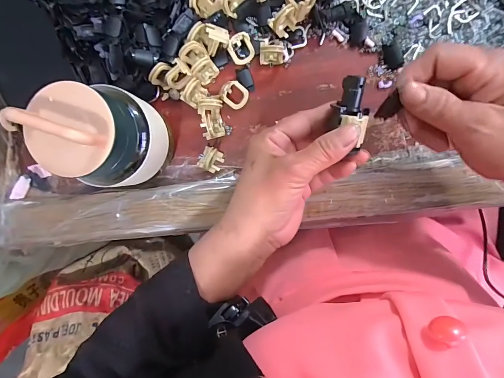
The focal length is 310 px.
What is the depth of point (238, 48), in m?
0.276
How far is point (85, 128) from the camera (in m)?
0.190
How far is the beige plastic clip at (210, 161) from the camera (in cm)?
29.3
